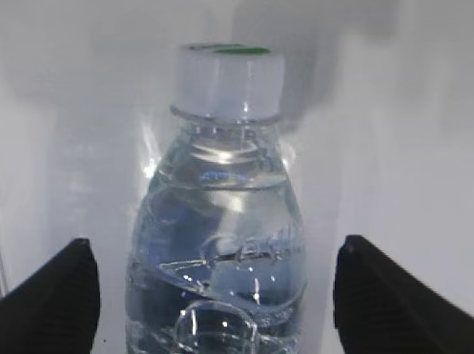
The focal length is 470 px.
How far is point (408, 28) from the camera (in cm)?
15.9
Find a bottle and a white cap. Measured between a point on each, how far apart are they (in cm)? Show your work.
Bottle: pixel (217, 278), depth ≈ 13.3 cm
White cap: pixel (228, 81), depth ≈ 16.5 cm
Offset in the image plane ≈ 6.1 cm
Depth offset = 16.5 - 13.3 = 3.2 cm
Straight-line distance = √(offset in the image plane² + depth offset²) = √(6.1² + 3.2²) = 6.9 cm
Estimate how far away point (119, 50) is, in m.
0.164
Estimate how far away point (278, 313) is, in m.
0.141
